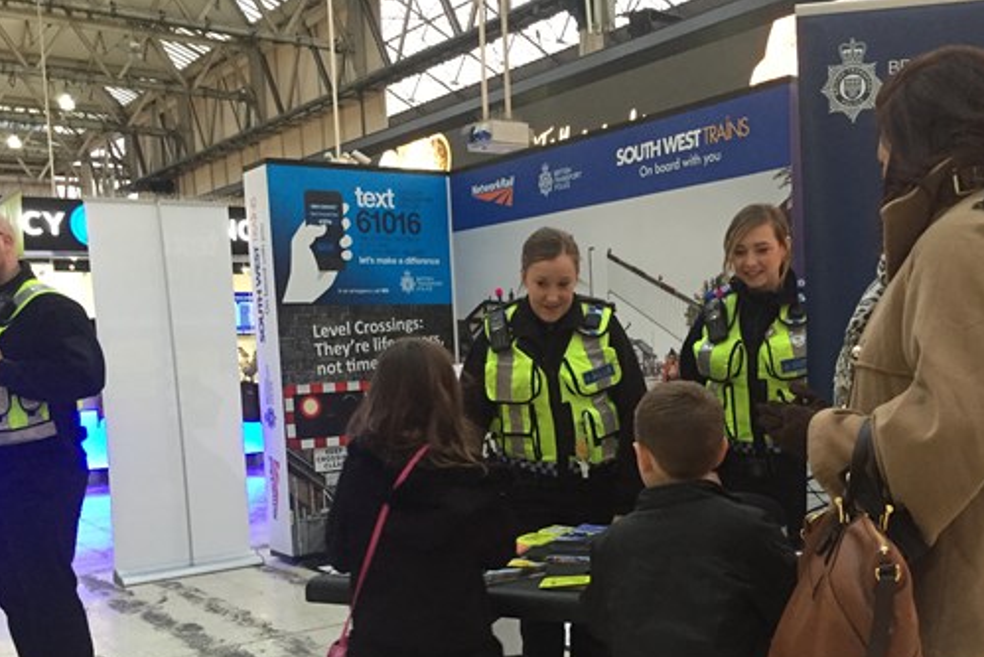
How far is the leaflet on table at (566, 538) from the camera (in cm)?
253.9
